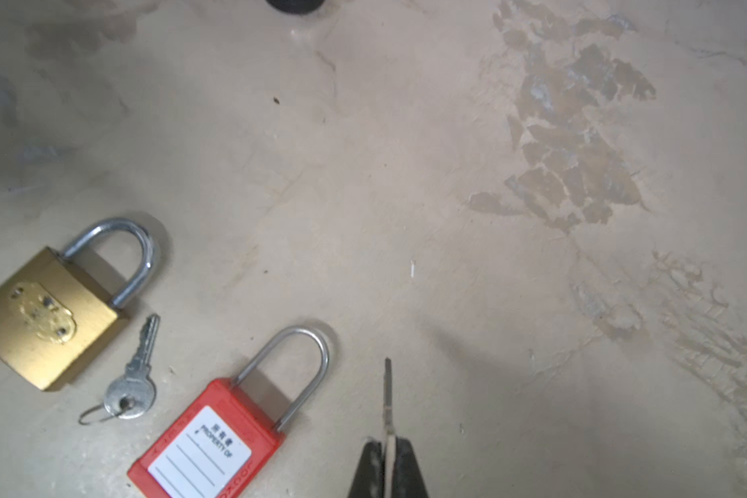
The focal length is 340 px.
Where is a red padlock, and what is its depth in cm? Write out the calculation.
Location: (208, 461)
Edge pixels: (204, 390), (272, 454)
Apparent size = sqrt((272 - 204)^2 + (454 - 390)^2) = 93 px
Actual size: about 3.8 cm
Depth = focal length * actual size / apparent size = 340 * 3.8 / 93 = 13.9 cm
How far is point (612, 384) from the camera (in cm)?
18.5
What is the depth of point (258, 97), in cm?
20.2
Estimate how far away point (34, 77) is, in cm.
18.8
